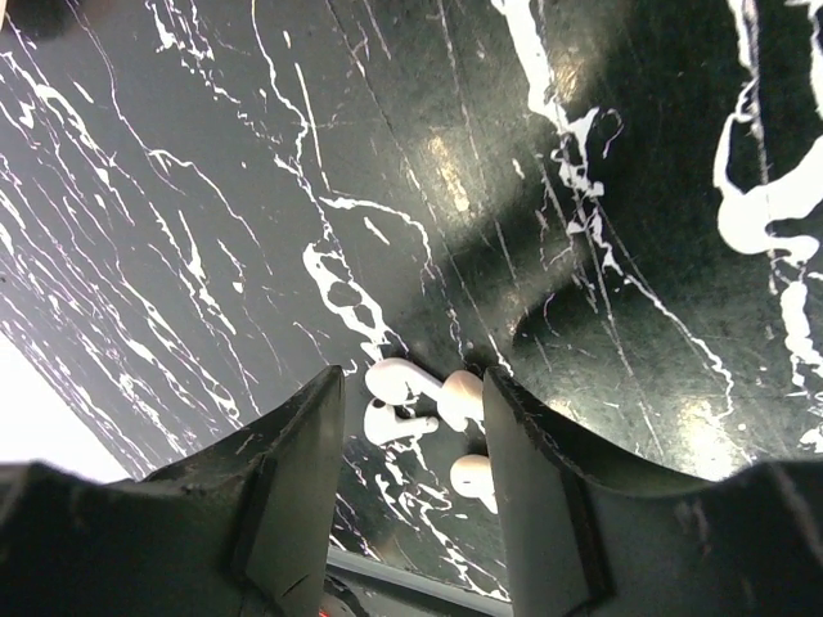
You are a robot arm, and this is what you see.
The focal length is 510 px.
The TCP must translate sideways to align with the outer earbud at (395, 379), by 6 mm left.
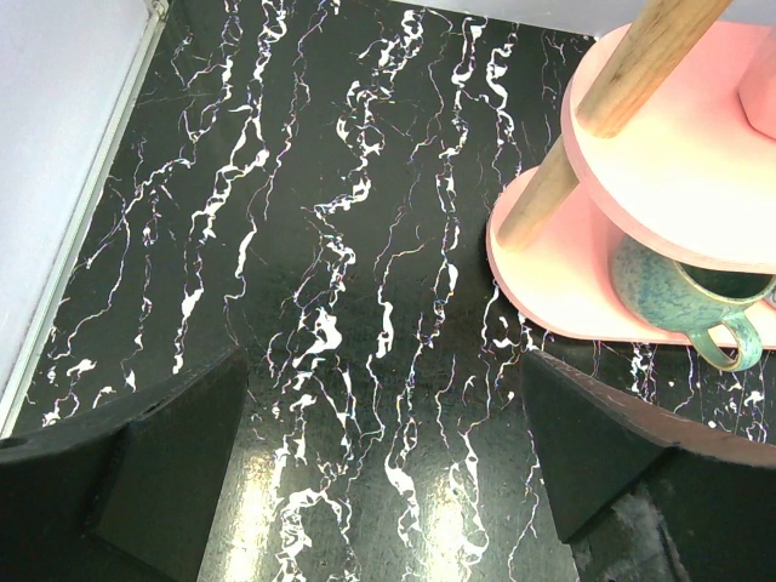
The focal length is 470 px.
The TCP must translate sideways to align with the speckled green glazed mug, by 222 mm right.
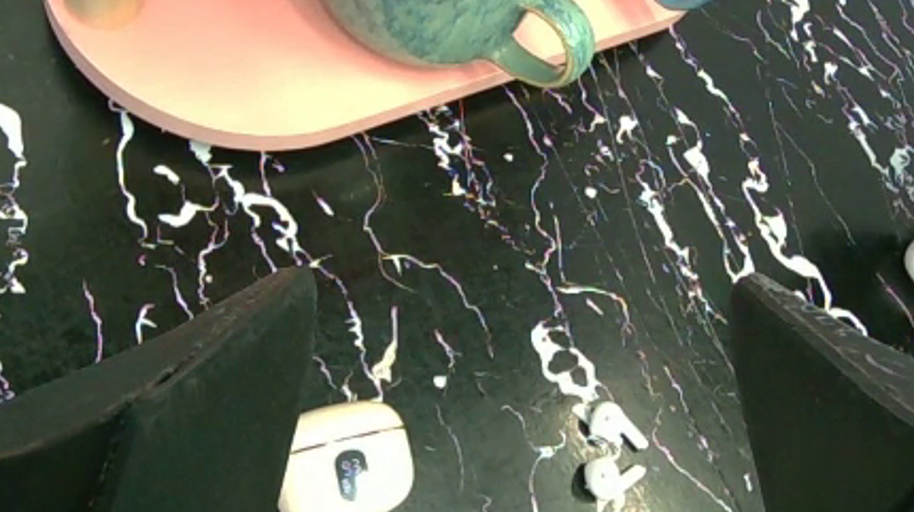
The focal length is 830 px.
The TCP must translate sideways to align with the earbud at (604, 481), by 35 mm right.
